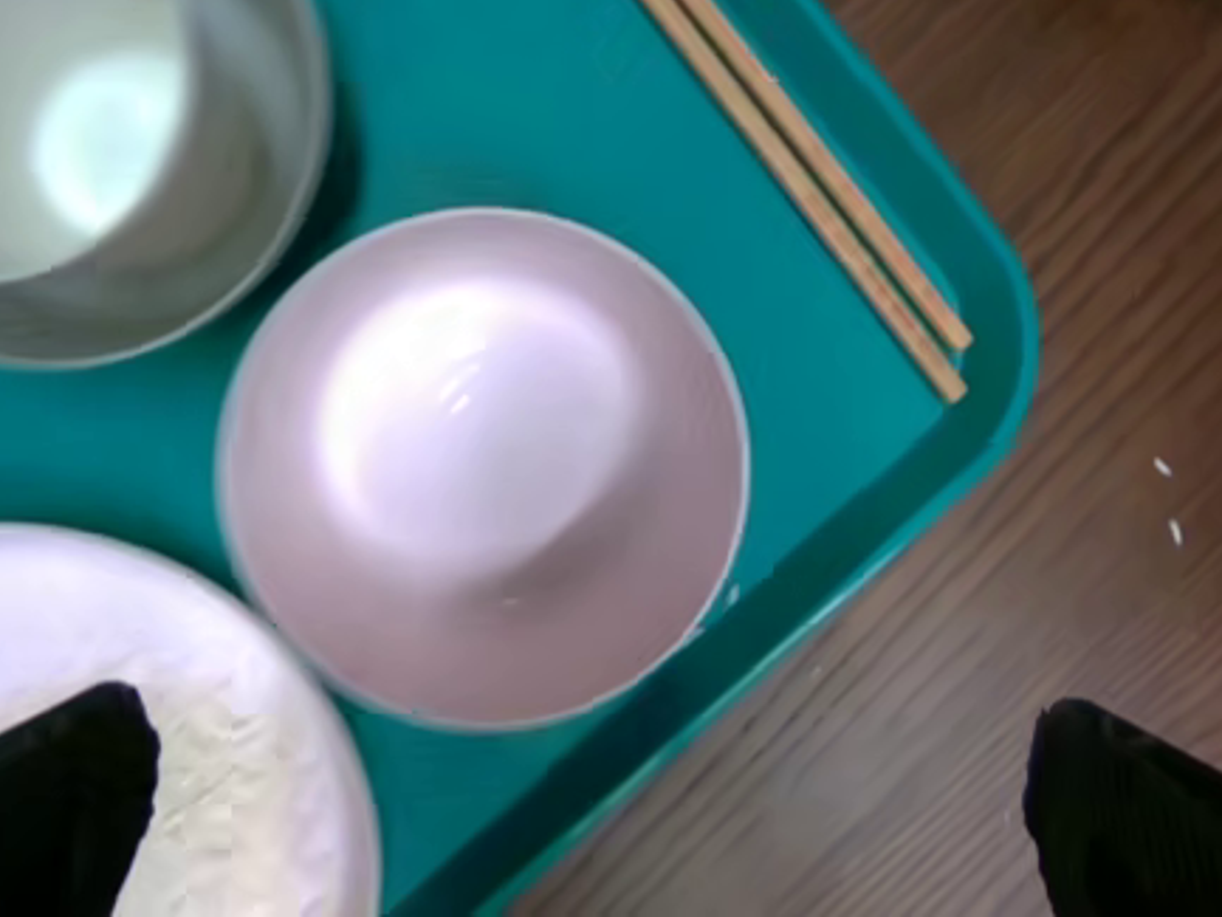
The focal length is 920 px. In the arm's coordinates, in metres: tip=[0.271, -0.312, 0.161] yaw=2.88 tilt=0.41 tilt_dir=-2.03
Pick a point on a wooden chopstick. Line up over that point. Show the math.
Wooden chopstick: pixel (766, 139)
Going straight down, the gripper lands at: (541, 503)
Offset right in the picture: about 0.061 m
Offset up in the picture: about 0.100 m
Picture right, in the arm's axes = (cos(yaw), sin(yaw)) = (cos(2.88), sin(2.88)) = (-0.966, 0.259)
Picture up, in the arm's axes = (-sin(yaw), cos(yaw)) = (-0.259, -0.966)
Move = offset right * picture right + offset up * picture up = 0.061 * (-0.966, 0.259) + 0.100 * (-0.259, -0.966) = (-0.085, -0.081) m
Target = tip + move = (0.271, -0.312) + (-0.085, -0.081) = (0.186, -0.393) m
Distance to move = sqrt((-0.085)^2 + (-0.081)^2) = 0.117 m
Lined up before moving (within 0.02 m)? 0.117 >= 0.02, so no
